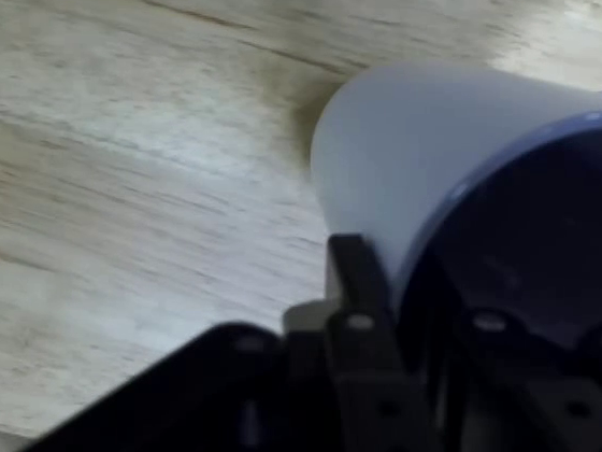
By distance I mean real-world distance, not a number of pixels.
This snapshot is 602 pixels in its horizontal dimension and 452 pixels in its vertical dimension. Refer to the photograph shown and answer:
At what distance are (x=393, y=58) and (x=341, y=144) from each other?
67 mm

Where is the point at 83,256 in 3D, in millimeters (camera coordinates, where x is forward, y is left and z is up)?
(290, 82, -11)

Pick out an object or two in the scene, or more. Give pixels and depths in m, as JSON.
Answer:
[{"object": "mug", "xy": [399, 141], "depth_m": 0.188}]

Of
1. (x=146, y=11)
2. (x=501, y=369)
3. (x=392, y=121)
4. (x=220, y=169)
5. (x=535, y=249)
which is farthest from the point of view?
(x=220, y=169)

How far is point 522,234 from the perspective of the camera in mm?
243

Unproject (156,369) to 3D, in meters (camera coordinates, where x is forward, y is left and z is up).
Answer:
(0.114, 0.021, -0.021)

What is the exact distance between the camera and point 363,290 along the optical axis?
14.4 cm

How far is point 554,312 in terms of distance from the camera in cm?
22.1

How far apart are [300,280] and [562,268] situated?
0.109m

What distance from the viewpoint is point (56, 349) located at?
29.9 centimetres

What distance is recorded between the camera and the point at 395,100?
21.7cm

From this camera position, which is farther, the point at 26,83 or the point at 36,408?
the point at 36,408

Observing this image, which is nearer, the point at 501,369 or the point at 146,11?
the point at 501,369

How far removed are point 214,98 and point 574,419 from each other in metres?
0.204

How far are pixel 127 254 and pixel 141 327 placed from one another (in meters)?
0.030

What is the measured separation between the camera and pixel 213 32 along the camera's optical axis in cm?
27.3

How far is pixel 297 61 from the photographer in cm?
28.1

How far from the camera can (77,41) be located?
0.267m
